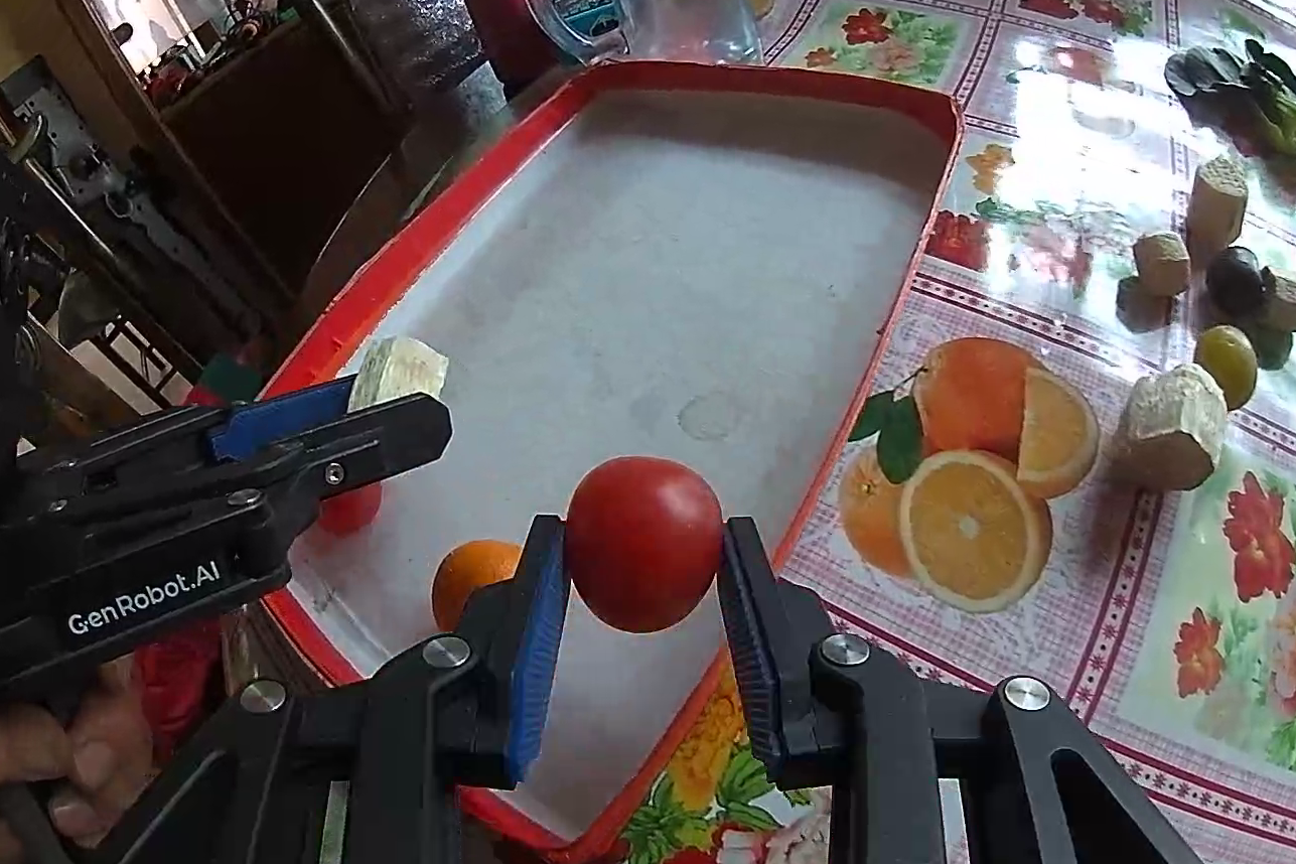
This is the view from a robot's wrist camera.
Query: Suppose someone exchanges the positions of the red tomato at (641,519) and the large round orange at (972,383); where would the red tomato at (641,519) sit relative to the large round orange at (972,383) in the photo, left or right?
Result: right
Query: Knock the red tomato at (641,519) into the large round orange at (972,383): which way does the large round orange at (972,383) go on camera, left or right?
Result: right
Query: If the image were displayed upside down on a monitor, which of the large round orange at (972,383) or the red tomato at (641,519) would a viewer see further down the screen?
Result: the large round orange
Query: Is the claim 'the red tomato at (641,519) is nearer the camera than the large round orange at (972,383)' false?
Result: no
